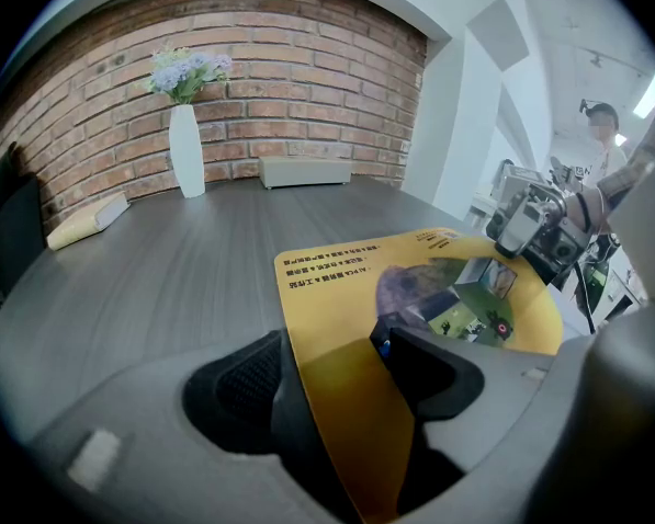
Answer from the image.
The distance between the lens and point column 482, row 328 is 11.4 cm.
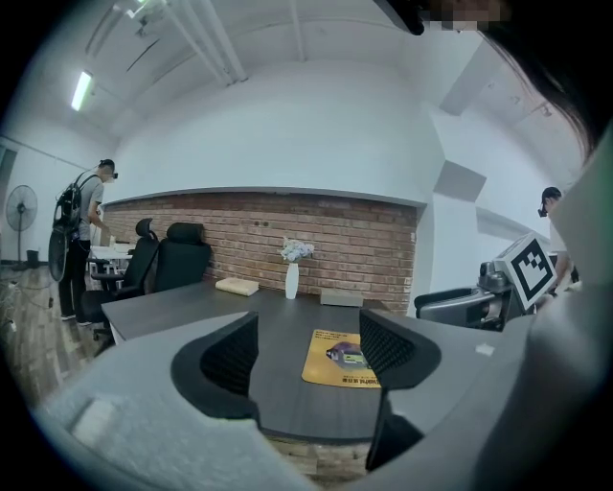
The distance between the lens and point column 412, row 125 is 79.0 cm.
